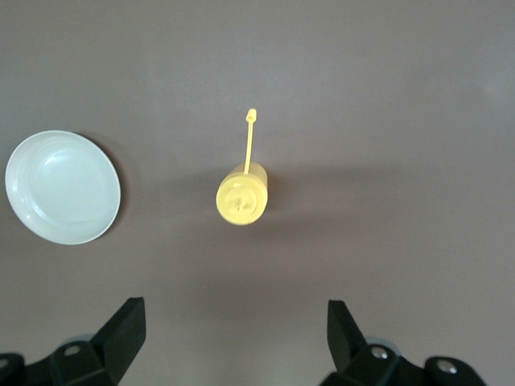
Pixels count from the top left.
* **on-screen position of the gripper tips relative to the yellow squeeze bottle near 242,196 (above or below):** below
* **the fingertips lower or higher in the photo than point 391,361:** higher
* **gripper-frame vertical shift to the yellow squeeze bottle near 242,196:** up 3.2 centimeters
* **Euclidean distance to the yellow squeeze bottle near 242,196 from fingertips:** 22.0 centimeters
